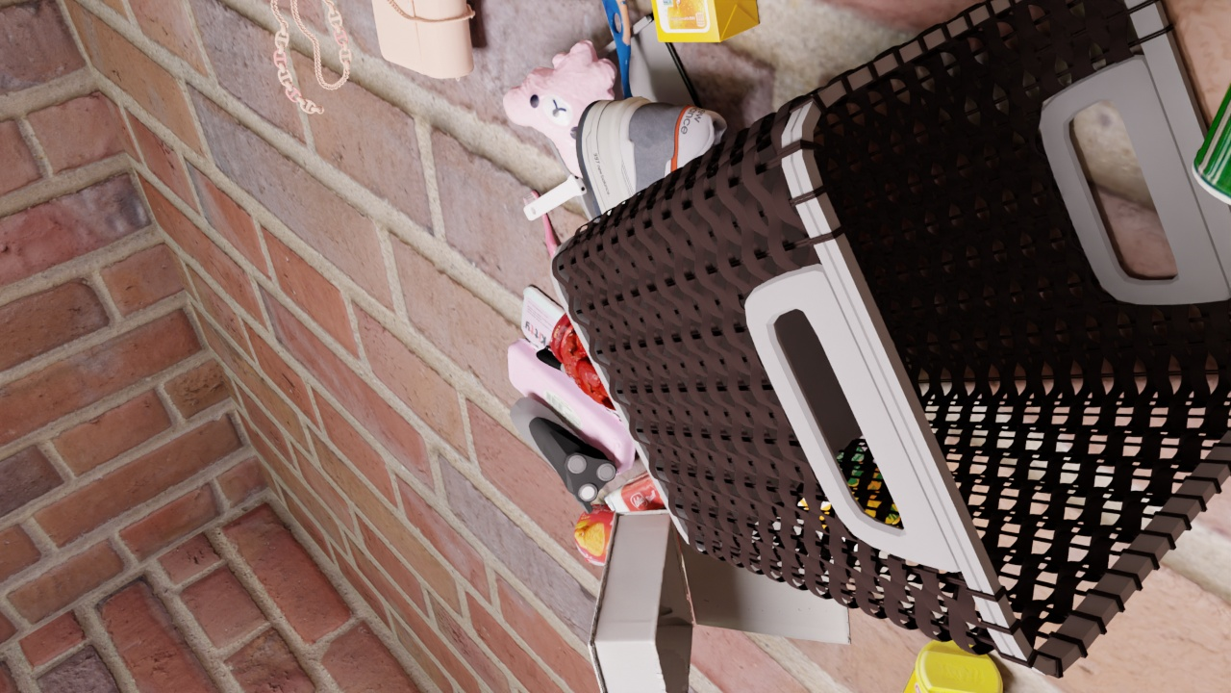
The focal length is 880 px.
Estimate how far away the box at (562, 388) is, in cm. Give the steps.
Edges: (525, 288), (626, 470)
Real size ~ 23.6 cm
Size in the image = sqrt((626 - 525)**2 + (470 - 288)**2) = 208 px
Distance from the camera = focal length * real size / size in the image = 880 * 23.6 / 208 = 99.8 cm
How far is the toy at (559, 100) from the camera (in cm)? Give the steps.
Edges: (590, 41), (517, 124)
Real size ~ 8.9 cm
Size in the image = sqrt((590 - 517)**2 + (124 - 41)**2) = 111 px
Distance from the camera = focal length * real size / size in the image = 880 * 8.9 / 111 = 70.6 cm
